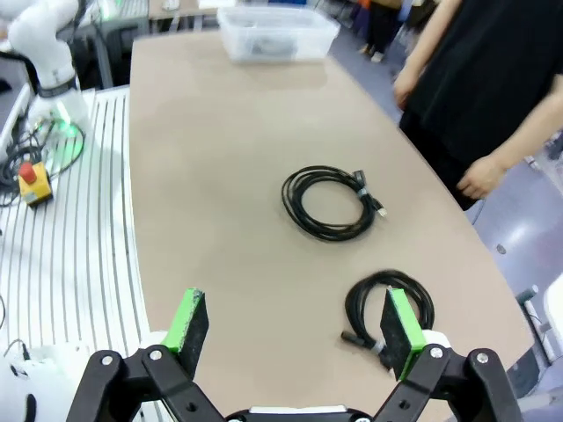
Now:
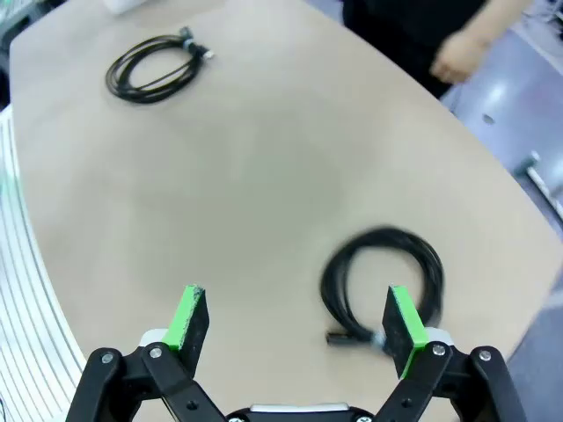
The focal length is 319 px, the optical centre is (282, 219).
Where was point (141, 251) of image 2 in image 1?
[218, 236]
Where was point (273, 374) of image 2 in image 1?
[293, 352]
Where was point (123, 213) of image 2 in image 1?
[211, 206]
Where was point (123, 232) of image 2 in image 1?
[207, 219]
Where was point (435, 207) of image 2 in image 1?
[436, 274]
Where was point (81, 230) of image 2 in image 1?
[171, 206]
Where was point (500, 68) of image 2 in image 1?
[524, 206]
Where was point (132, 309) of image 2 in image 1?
[197, 273]
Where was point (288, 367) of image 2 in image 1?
[306, 350]
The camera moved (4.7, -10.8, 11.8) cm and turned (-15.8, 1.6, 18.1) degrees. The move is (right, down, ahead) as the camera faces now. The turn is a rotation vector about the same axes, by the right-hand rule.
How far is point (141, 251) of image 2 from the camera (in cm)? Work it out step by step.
Same point in image 1: (218, 236)
Lens distortion: too large to triangulate
Depth ≈ 34.6 cm
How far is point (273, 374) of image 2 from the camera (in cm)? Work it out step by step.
Same point in image 1: (293, 352)
Lens distortion: too large to triangulate
Depth ≈ 29.8 cm
